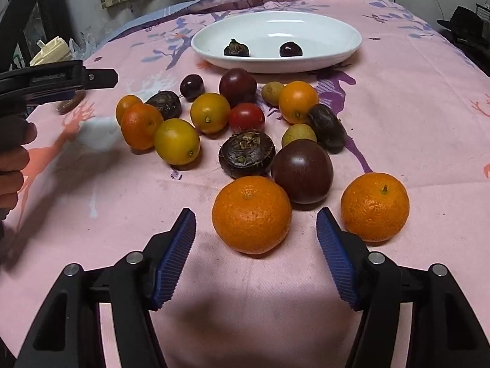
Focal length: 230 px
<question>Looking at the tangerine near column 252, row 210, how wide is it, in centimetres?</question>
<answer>4.4 cm</answer>
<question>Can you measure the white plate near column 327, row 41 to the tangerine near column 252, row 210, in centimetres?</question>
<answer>32.6 cm</answer>
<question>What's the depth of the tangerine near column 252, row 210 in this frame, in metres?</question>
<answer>0.117 m</answer>
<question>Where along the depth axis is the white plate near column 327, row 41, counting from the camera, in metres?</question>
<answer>0.335 m</answer>
